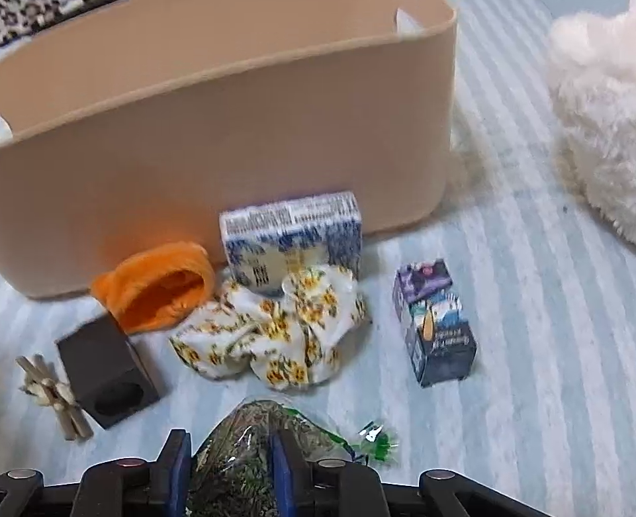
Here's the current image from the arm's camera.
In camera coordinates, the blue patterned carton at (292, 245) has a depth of 22.6 cm.
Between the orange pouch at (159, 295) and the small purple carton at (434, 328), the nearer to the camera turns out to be the small purple carton.
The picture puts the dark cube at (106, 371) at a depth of 19.8 cm.
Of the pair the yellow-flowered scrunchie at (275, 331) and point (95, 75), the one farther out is point (95, 75).
